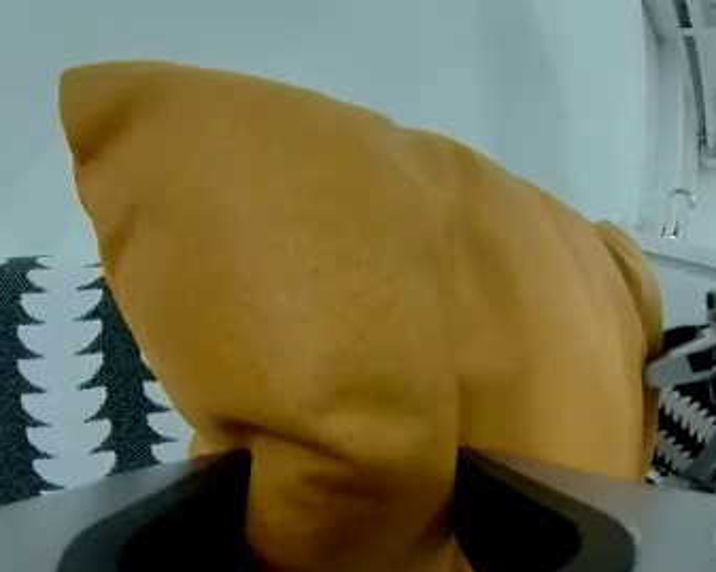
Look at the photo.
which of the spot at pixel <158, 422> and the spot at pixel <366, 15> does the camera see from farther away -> The spot at pixel <366, 15>.
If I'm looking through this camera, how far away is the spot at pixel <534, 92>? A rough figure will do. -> Around 0.45m.
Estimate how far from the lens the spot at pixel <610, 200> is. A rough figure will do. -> Around 0.73m.
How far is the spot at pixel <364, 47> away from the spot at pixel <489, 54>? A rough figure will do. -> Around 0.22m.
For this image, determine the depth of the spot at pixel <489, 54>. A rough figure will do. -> Around 0.38m.
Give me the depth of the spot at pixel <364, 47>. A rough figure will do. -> Around 0.29m.
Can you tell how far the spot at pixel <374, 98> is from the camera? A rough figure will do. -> Around 0.31m.
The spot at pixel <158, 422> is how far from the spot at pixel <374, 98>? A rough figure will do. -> Around 0.35m.
